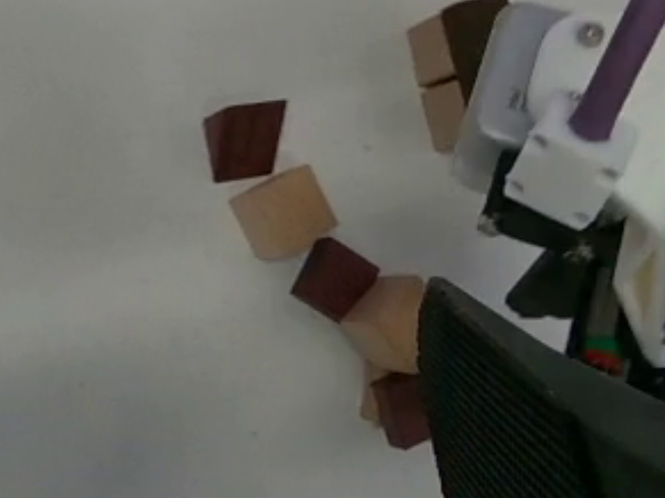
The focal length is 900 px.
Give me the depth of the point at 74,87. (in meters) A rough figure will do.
approximately 0.36 m
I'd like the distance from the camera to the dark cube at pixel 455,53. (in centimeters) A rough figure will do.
approximately 42 cm
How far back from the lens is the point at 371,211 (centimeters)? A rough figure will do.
approximately 43 cm
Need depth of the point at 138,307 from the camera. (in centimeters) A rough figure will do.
approximately 37 cm
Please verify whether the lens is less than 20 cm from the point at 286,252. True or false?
false
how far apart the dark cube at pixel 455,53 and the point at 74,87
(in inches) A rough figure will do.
approximately 7 in
